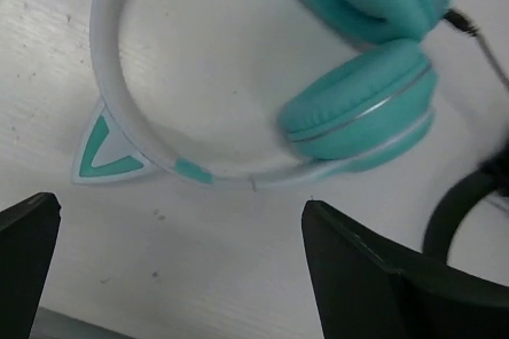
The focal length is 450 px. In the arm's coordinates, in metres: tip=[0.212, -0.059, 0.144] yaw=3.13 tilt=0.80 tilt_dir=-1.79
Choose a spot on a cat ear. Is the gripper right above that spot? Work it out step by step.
Cat ear: pixel (108, 159)
Where the gripper would land: (146, 165)
Gap right in the image ~ -0.021 m
Gap up in the image ~ 0.003 m
Image right, in the arm's axes = (cos(yaw), sin(yaw)) = (cos(3.13), sin(3.13)) = (-1.000, 0.012)
Image up, in the arm's axes = (-sin(yaw), cos(yaw)) = (-0.012, -1.000)
Move = gap right * image right + gap up * image up = -0.021 * (-1.000, 0.012) + 0.003 * (-0.012, -1.000) = (0.021, -0.003) m
Target = tip + move = (0.212, -0.059) + (0.021, -0.003) = (0.233, -0.062) m
Distance to move = sqrt(0.021**2 + (-0.003)**2) = 0.021 m
Lined up (within 0.02 m)? 0.021 >= 0.02, so no
